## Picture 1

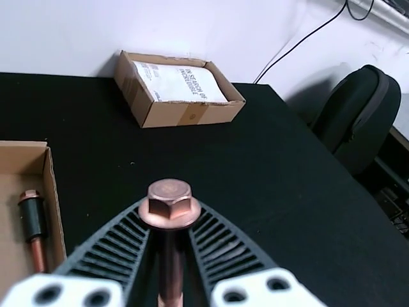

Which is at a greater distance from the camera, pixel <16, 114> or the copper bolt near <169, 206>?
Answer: pixel <16, 114>
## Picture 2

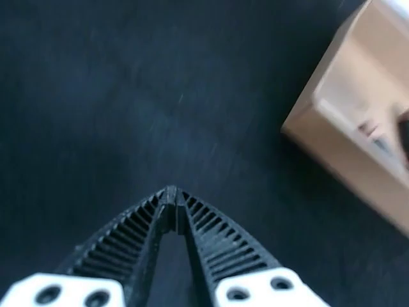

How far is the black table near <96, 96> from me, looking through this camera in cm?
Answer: 18.0 cm
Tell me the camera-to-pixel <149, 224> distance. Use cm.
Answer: 10.2 cm
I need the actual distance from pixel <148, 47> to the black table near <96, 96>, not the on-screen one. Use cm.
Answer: 5.6 cm
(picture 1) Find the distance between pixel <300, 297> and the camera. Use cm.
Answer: 7.2 cm
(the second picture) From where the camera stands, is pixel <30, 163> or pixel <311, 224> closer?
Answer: pixel <30, 163>
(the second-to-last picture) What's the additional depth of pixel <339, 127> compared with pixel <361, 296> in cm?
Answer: 38.9 cm
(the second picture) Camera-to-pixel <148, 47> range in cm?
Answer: 20.9 cm
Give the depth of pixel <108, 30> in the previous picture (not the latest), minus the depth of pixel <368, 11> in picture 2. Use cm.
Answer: 14.0 cm
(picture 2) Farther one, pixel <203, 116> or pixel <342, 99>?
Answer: pixel <342, 99>
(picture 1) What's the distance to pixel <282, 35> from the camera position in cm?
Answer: 59.4 cm
